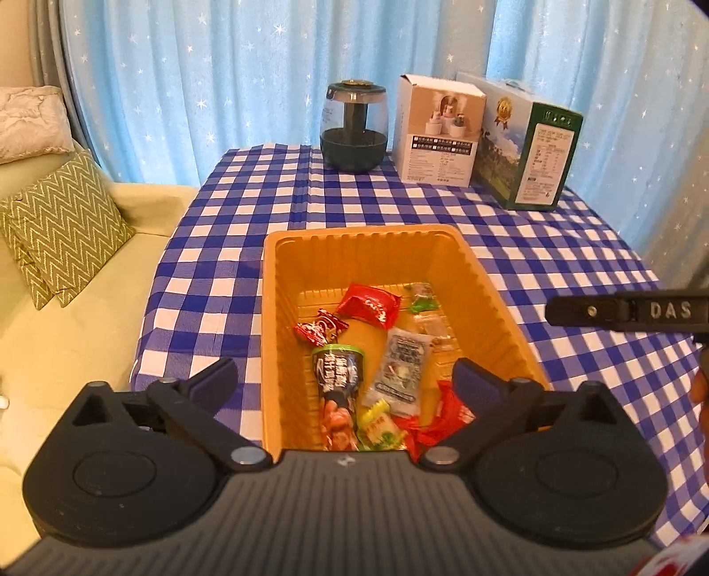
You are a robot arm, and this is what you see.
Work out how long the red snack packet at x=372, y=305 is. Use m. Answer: Maybe 0.057 m.
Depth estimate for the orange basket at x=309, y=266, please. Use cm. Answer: Approximately 35.6 cm.
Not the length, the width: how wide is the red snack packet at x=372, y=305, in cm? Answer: 3.6 cm, roughly.
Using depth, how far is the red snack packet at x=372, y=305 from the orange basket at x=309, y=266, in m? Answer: It's about 0.082 m.
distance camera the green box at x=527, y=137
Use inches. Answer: The green box at x=527, y=137 sits about 17.4 in away.
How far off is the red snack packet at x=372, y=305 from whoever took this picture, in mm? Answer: I'd say 328 mm.
